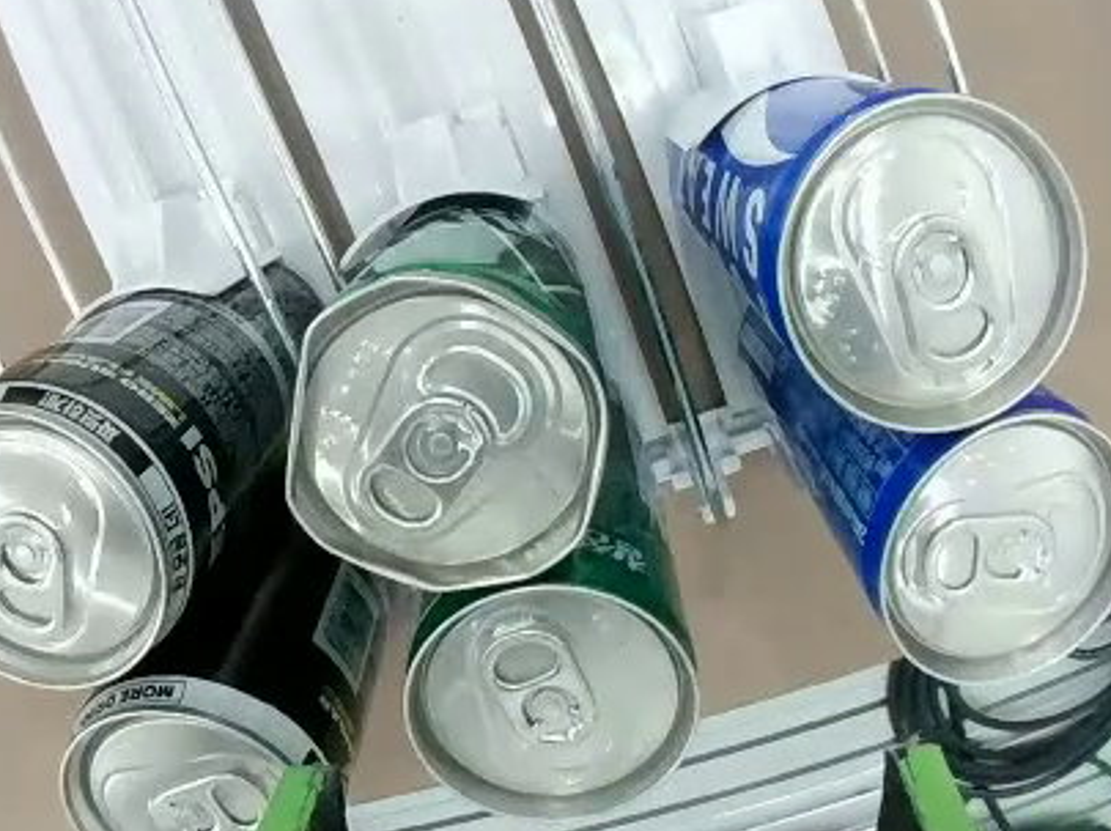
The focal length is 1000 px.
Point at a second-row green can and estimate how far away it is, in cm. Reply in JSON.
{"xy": [451, 399], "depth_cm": 14.6}
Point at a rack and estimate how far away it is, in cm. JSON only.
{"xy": [300, 20], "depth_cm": 25.0}
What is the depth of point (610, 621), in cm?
16.3
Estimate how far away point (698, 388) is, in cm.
28.6
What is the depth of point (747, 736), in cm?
51.2
